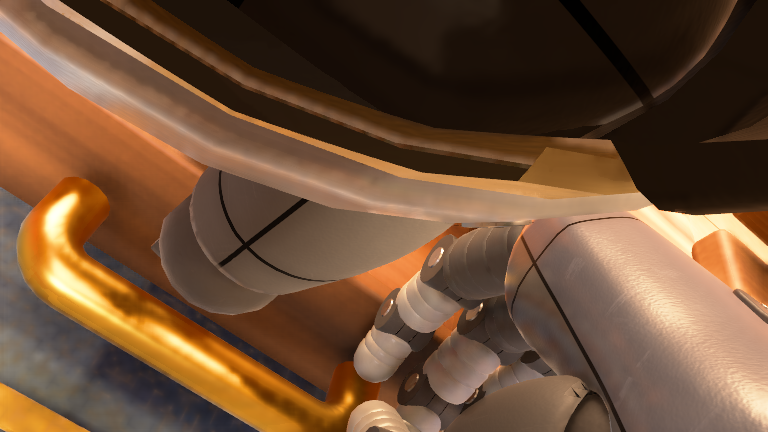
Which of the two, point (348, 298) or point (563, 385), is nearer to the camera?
point (563, 385)

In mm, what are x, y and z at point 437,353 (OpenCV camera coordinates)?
(16, 40, 195)

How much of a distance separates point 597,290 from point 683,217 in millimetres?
561

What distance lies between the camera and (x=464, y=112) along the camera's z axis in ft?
0.118

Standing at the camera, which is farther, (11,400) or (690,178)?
(11,400)

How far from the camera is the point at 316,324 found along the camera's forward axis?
219mm

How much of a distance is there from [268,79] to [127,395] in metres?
0.200

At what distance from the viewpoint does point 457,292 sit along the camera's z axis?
17.5 cm

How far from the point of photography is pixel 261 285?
96mm

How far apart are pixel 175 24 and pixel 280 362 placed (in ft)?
0.745

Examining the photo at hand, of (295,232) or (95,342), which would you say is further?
(95,342)

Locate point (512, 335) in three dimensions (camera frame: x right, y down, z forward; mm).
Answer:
(34, 32, 175)

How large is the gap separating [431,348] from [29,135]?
0.138m

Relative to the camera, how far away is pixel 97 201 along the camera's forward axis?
0.184 meters

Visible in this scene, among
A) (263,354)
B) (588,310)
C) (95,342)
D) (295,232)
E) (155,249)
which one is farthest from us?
(263,354)

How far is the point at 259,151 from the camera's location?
0.022m

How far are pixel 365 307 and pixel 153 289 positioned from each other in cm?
7.3

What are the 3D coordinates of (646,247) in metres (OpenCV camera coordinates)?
(0.046, 0.005, 0.115)

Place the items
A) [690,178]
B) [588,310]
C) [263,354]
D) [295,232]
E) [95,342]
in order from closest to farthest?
[690,178]
[295,232]
[588,310]
[95,342]
[263,354]

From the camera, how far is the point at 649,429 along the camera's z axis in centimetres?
8.1

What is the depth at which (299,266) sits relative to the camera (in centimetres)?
9.0

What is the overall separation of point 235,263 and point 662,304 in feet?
0.205

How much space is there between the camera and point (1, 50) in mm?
176
